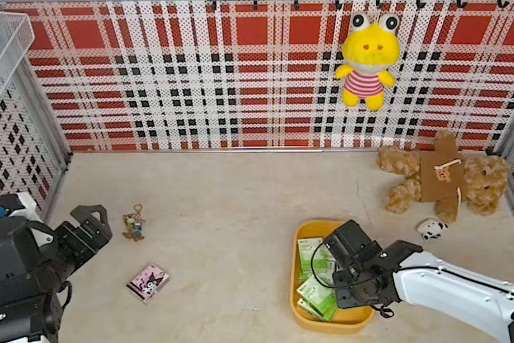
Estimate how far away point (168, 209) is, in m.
1.123
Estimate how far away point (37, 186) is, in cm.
117.2
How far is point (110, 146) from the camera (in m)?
1.285
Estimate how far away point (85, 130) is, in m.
1.234
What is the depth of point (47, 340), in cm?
52.3
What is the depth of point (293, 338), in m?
0.923
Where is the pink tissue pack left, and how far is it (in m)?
(151, 279), 0.972 m
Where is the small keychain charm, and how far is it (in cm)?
(135, 229), 107.5 cm
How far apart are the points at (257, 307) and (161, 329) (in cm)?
19.8
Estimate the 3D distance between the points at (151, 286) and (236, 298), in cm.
17.9
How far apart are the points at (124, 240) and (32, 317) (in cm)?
55.1
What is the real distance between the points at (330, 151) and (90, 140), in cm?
65.5
